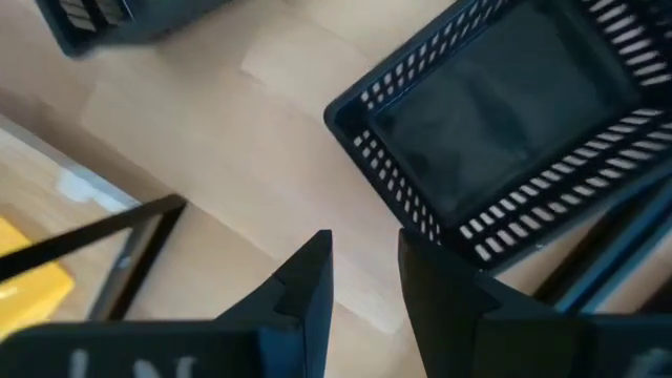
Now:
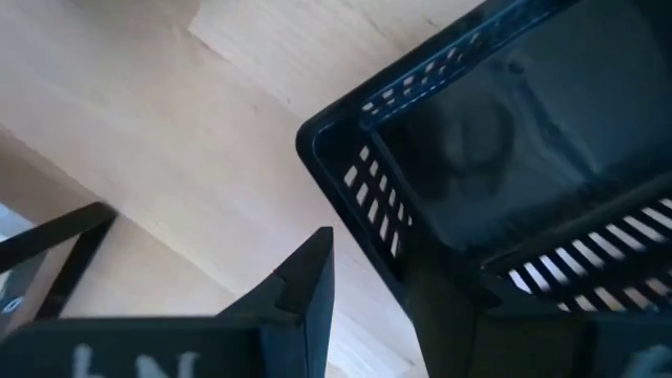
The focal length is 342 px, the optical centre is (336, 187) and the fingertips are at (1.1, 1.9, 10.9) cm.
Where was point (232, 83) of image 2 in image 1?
[272, 101]
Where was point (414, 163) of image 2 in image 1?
[405, 145]
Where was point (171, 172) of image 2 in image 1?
[228, 168]
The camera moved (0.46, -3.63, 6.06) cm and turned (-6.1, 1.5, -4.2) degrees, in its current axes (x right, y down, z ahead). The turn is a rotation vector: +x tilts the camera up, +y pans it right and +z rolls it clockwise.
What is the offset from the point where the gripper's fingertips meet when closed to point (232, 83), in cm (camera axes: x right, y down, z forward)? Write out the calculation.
In image 1: (272, 101)
Lens distortion: small
With the camera's turn undone = (272, 101) rotated by (6.1, -1.5, 4.2) degrees = (268, 55)
Disparity in x = 268 - 232 = 36 px
Pixels from centre = 268 - 336 = -68 px
Depth = (focal length * move right - pixels from centre * move ahead) / disparity = (342 * 0.46 - (-68) * 6.06) / 36 = (157.32 - (-412.08)) / 36 = 569.4 / 36 = 15.8 cm
Right of the camera = (x - centre x) * depth / focal length = (232 - 336) * 15.8 / 342 = -4.8 cm
Down from the camera = (y - centre y) * depth / focal length = (83 - 187) * 15.8 / 342 = -4.8 cm
Offset = (right, down, depth) - fingertips = (-4.8, -4.8, 15.8) - (1.1, 1.9, 10.9) = (-5.9, -6.7, 4.9) cm
Would closing now pinch that exact spot? no
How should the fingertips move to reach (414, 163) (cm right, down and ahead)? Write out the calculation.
In image 1: (405, 145)
Lens distortion: small
With the camera's turn undone = (405, 145) rotated by (6.1, -1.5, 4.2) degrees = (401, 113)
Disparity in y = 113 - 163 = -50 px
Pixels from centre = 113 - 187 = -74 px
Depth = (focal length * move down - pixels from centre * move ahead) / disparity = (342 * (-3.63) - (-74) * 6.06) / (-50) = (-1241.46 - (-448.44)) / (-50) = -793.02 / (-50) = 15.9 cm
Right of the camera = (x - centre x) * depth / focal length = (414 - 336) * 15.9 / 342 = 3.6 cm
Down from the camera = (y - centre y) * depth / focal length = (163 - 187) * 15.9 / 342 = -1.1 cm
Offset = (right, down, depth) - fingertips = (3.6, -1.1, 15.9) - (1.1, 1.9, 10.9) = (2.5, -3.0, 5.0) cm
Would closing now pinch that exact spot? no
